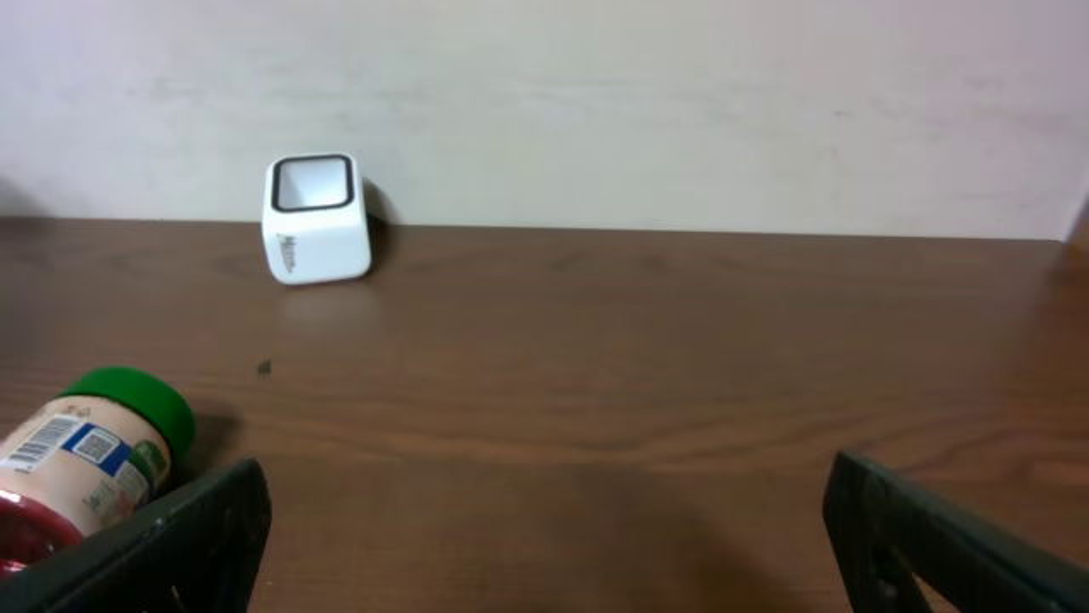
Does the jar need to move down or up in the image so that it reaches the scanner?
up
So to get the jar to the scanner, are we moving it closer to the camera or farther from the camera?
farther
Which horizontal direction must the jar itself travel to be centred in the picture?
right
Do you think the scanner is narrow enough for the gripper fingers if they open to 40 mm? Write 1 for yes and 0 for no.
0
